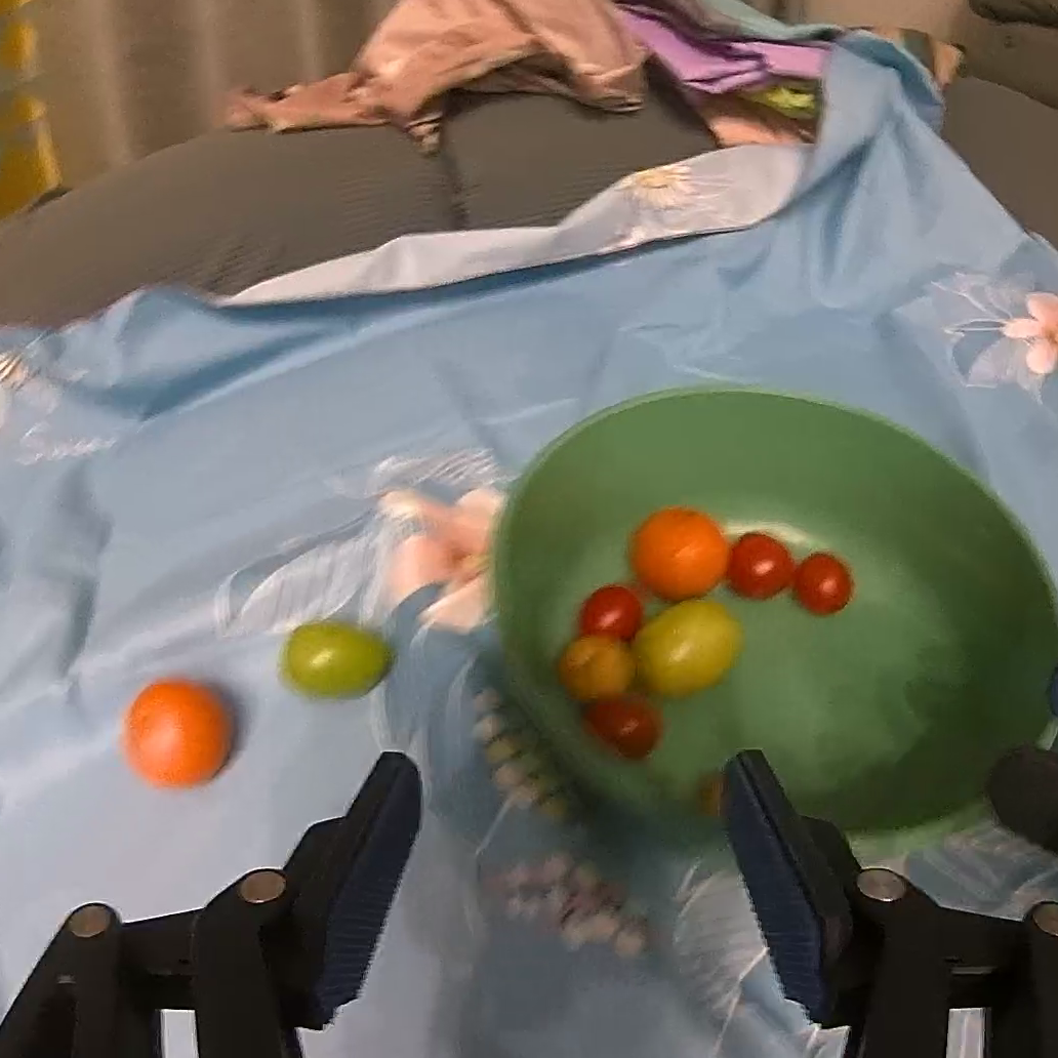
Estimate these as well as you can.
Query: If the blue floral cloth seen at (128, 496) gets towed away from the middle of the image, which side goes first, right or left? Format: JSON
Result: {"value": "left"}
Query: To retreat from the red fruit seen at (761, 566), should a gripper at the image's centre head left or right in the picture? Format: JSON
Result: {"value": "left"}
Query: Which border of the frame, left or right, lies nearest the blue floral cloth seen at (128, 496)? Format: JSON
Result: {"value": "left"}
